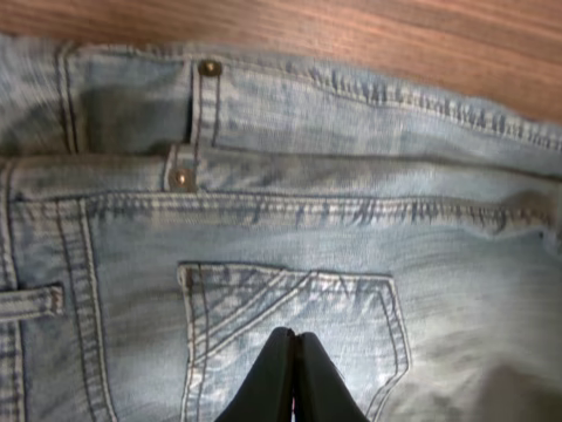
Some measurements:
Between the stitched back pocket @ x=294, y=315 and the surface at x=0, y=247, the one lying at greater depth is the stitched back pocket @ x=294, y=315.
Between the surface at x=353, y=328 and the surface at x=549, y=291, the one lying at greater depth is the surface at x=549, y=291.
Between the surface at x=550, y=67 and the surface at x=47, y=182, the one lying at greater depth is the surface at x=550, y=67.
